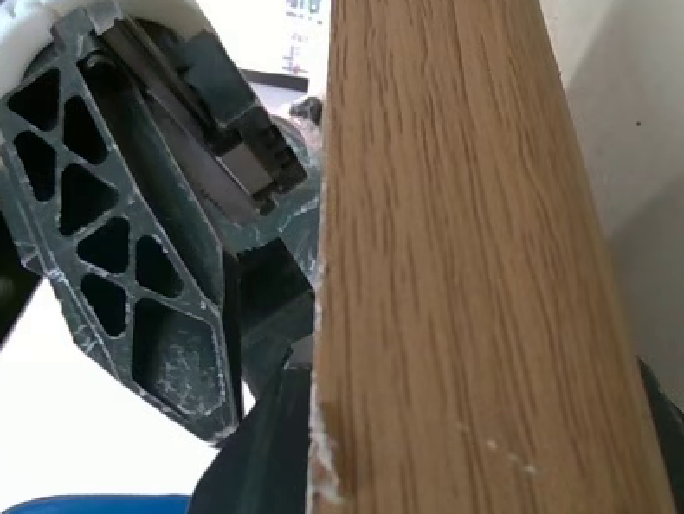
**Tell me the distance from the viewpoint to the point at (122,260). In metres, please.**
0.116

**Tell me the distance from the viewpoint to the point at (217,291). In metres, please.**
0.107

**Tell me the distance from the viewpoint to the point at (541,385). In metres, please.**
0.060

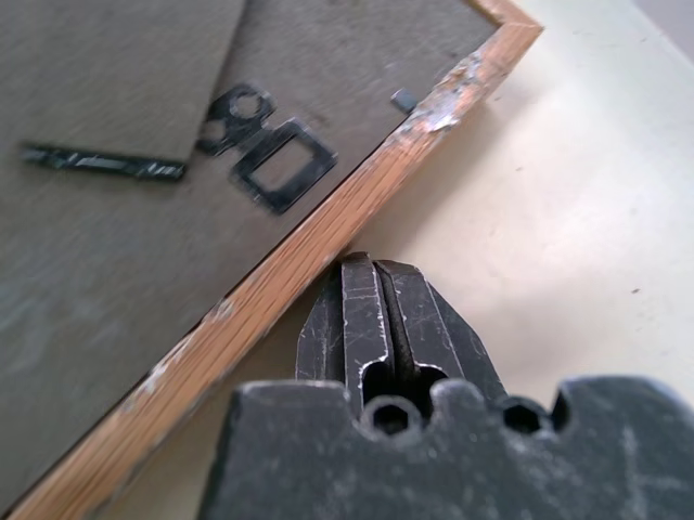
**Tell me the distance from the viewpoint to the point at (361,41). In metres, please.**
0.113

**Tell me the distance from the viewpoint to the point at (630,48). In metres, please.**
0.147

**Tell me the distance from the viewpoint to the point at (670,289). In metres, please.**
0.114

